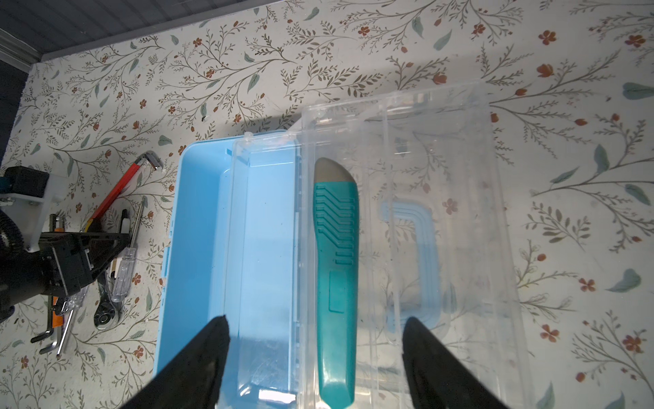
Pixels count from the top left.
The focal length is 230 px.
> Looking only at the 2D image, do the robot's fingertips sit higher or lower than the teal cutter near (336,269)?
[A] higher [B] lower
[B] lower
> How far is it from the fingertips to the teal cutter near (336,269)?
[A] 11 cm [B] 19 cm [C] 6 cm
[C] 6 cm
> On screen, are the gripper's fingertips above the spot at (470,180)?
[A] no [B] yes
[A] no
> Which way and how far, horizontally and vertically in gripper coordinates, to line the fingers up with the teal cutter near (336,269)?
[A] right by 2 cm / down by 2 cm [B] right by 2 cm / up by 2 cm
[A] right by 2 cm / down by 2 cm
